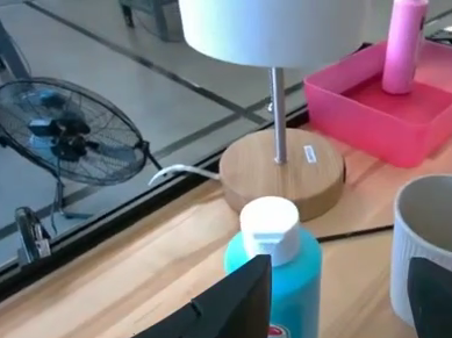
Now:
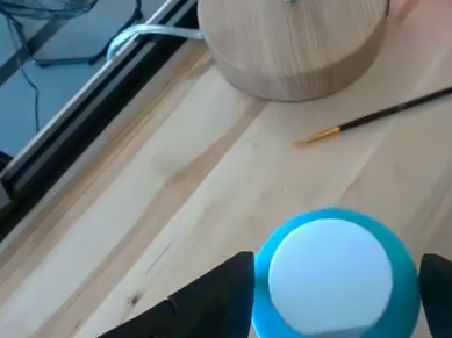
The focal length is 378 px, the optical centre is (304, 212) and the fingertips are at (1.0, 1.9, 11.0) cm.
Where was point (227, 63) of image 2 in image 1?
[232, 191]
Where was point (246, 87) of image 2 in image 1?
[241, 210]
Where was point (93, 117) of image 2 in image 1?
[127, 215]
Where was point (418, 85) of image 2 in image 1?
[362, 223]
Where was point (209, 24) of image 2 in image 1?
[226, 169]
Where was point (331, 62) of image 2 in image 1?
[301, 197]
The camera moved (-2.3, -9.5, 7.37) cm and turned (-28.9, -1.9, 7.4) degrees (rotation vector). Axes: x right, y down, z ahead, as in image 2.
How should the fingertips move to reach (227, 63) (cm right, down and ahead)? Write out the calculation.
Match in image 1: (232, 191)
Lens distortion: small
Without the rotation = (232, 191) rotated by (28.9, 1.9, -7.4) degrees = (218, -12)
Shift in y = -12 − 63 = -75 px
Pixels from centre = -12 − 212 = -224 px
Depth = (focal length × move down − pixels from centre × move ahead) ÷ shift = (378 × (-9.5) − (-224) × 7.37) ÷ (-75) = (-3591 − (-1650.88)) ÷ (-75) = -1940.12 ÷ (-75) = 25.9 cm
Right of the camera = (x − centre x) × depth ÷ focal length = (227 − 304) × 25.9 ÷ 378 = -5.3 cm
Down from the camera = (y − centre y) × depth ÷ focal length = (63 − 212) × 25.9 ÷ 378 = -10.2 cm
Offset = (right, down, depth) − fingertips = (-5.3, -10.2, 25.9) − (1.0, 1.9, 11.0) = (-6.3, -12.1, 14.9) cm
Would closing now pinch that exact spot? no
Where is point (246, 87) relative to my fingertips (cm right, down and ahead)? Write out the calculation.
Match in image 1: (241, 210)
Lens distortion: small
Without the rotation = (241, 210) rotated by (28.9, 1.9, -7.4) degrees = (233, 11)
Shift in y = 11 − 87 = -76 px
Pixels from centre = 11 − 212 = -201 px
Depth = (focal length × move down − pixels from centre × move ahead) ÷ shift = (378 × (-9.5) − (-201) × 7.37) ÷ (-76) = (-3591 − (-1481.37)) ÷ (-76) = -2109.63 ÷ (-76) = 27.8 cm
Right of the camera = (x − centre x) × depth ÷ focal length = (246 − 304) × 27.8 ÷ 378 = -4.3 cm
Down from the camera = (y − centre y) × depth ÷ focal length = (87 − 212) × 27.8 ÷ 378 = -9.2 cm
Offset = (right, down, depth) − fingertips = (-4.3, -9.2, 27.8) − (1.0, 1.9, 11.0) = (-5.3, -11.1, 16.8) cm
Would closing now pinch that exact spot? no
